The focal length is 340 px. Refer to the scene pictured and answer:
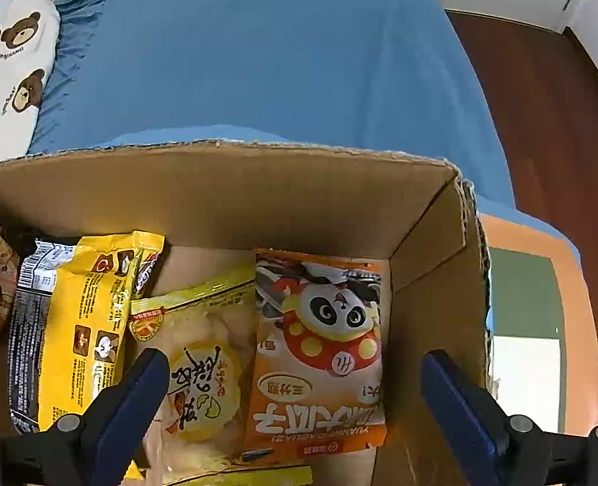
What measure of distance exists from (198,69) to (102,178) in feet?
2.24

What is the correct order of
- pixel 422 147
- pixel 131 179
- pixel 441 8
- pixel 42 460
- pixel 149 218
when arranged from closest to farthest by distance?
pixel 42 460 < pixel 131 179 < pixel 149 218 < pixel 422 147 < pixel 441 8

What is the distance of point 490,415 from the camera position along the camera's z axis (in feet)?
0.23

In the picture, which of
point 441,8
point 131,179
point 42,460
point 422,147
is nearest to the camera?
point 42,460

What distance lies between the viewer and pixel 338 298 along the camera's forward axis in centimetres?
17.1

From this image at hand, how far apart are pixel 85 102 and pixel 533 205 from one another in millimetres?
1427

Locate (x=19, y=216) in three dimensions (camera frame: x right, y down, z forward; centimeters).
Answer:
(-19.4, -2.1, 17.5)

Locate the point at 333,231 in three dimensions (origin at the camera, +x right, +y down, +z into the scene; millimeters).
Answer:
(18, -6, 172)

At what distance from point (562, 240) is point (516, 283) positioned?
0.10m

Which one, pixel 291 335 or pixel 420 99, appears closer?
pixel 291 335

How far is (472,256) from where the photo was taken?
106 mm

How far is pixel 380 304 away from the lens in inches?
7.46

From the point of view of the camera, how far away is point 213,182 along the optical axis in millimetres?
137

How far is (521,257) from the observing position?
0.23 m

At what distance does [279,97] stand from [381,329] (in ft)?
1.87

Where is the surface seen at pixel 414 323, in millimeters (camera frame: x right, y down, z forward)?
(56, 39, 154)

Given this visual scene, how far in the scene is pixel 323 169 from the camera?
0.406 ft

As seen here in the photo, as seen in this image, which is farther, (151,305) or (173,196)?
(151,305)

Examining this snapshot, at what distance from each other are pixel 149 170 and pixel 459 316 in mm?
135

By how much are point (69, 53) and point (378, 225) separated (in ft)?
3.95

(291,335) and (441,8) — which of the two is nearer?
(291,335)

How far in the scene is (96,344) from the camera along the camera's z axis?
0.16m

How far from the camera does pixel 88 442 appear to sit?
0.06 meters
